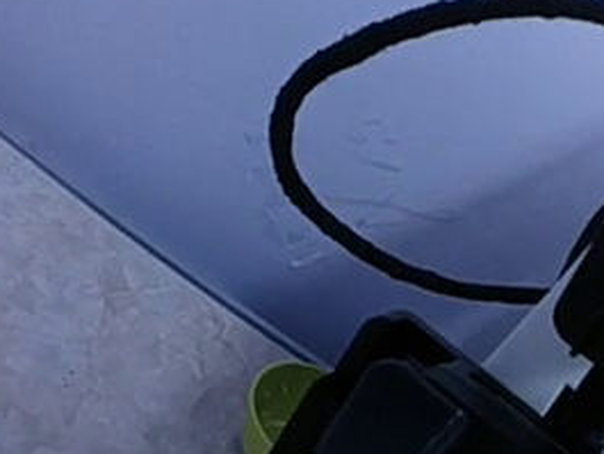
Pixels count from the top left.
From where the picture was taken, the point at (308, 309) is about 74.4 centimeters away.
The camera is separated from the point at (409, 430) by 13.8 centimeters.
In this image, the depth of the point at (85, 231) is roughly 64.8 centimeters.
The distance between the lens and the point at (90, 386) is 52.1 centimeters.
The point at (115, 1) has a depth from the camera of 70.2 centimeters.
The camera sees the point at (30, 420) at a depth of 47.1 centimeters.
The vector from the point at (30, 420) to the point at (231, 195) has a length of 31.4 centimeters.
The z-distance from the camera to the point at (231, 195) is 72.9 centimeters.
